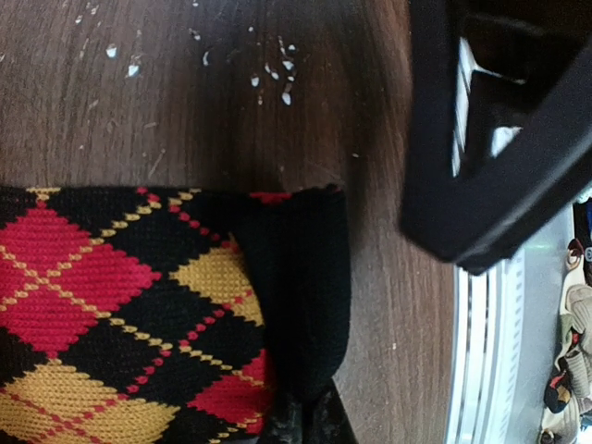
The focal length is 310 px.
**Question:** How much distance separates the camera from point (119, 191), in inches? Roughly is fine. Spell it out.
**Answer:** three inches

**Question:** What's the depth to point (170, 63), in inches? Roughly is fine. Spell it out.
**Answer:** three inches

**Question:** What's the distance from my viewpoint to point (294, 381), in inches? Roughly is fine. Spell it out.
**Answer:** three inches

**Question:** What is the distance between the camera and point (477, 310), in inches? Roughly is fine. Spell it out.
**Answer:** seven inches

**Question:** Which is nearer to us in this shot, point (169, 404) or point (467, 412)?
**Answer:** point (169, 404)

